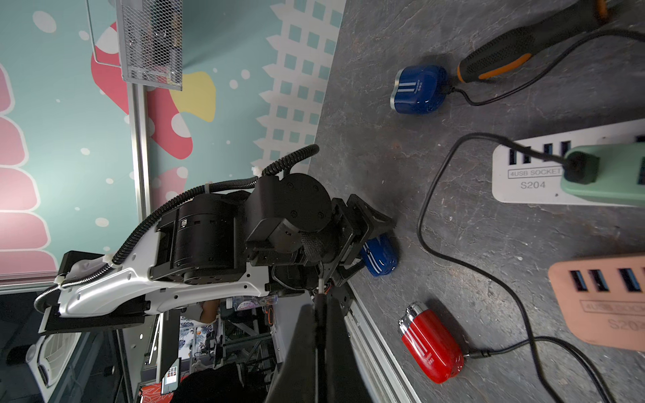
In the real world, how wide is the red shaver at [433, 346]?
5.1 cm
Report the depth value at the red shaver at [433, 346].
24.7 cm
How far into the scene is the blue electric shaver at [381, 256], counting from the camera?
32.6 cm
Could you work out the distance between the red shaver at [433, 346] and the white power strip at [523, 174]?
18.6 cm
